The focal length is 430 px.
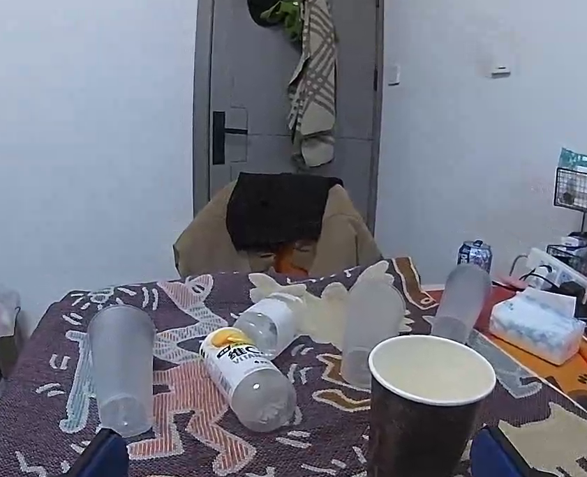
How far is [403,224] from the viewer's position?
1920 mm

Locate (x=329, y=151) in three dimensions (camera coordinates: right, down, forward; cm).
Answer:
(15.6, -39.1, 189.1)

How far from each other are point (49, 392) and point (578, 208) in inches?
41.58

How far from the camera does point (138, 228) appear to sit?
1848 millimetres

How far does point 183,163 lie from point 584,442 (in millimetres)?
1790

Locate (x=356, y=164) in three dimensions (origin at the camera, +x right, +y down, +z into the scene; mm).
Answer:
(306, -371, 2086)

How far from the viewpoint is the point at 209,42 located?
175.4cm

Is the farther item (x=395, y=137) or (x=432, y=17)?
(x=395, y=137)

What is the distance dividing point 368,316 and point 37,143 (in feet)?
5.629

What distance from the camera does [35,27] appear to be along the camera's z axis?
4.882 feet

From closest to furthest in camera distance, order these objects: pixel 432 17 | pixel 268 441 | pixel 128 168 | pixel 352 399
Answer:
pixel 268 441 < pixel 352 399 < pixel 432 17 < pixel 128 168

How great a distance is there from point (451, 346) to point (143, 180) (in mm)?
1739

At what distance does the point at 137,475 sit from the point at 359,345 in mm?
278

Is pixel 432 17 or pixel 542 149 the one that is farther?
pixel 432 17

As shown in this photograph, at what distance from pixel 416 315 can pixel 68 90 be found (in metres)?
1.698

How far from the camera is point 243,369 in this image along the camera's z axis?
39.7cm

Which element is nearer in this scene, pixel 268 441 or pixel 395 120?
pixel 268 441

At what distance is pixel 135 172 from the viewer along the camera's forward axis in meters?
1.794

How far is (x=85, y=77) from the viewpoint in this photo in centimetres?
162.7

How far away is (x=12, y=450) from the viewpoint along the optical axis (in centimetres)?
29.7

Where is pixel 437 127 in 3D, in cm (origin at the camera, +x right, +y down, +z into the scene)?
(57.6, -46.6, 163.6)

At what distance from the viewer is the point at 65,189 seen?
170.6cm

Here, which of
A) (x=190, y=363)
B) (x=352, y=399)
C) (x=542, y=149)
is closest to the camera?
(x=352, y=399)
